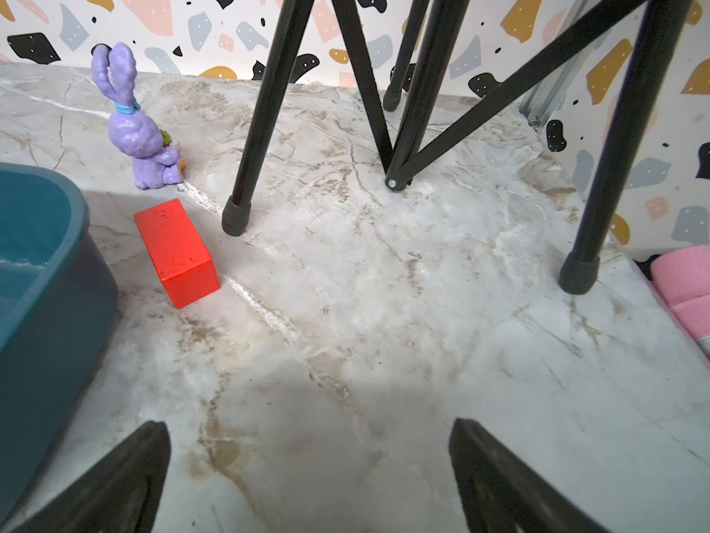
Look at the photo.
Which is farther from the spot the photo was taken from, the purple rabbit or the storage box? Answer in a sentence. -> The purple rabbit is the farther one.
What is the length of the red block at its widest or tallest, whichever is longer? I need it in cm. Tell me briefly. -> around 6.1 centimeters
